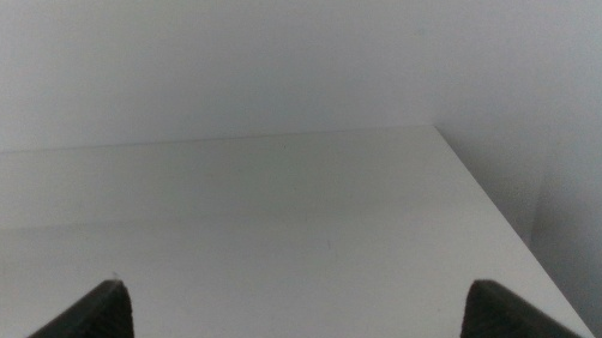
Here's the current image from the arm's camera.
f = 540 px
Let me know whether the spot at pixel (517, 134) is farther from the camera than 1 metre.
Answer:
no
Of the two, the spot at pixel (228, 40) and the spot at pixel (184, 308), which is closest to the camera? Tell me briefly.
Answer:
Looks like the spot at pixel (184, 308).
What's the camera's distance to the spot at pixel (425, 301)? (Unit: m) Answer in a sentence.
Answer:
I'd say 0.373 metres.
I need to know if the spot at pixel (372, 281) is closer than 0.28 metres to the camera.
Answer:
no
